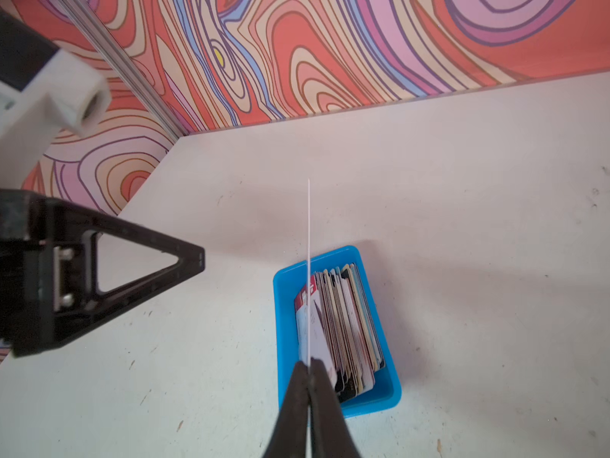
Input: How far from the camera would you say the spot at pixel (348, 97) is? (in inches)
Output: 19.4
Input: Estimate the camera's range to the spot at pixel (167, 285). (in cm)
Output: 15.7
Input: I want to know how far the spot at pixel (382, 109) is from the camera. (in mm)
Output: 435
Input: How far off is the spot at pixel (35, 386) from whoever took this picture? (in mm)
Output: 391
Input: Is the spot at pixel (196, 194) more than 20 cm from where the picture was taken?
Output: Yes.
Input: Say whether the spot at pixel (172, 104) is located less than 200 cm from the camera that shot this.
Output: Yes.
